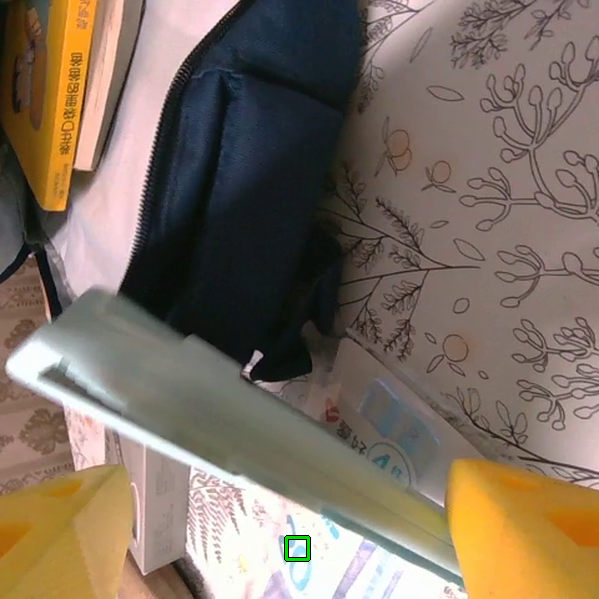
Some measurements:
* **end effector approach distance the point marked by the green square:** 3.6 in.
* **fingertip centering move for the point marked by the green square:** Right 0.3 in and down 5.4 in.
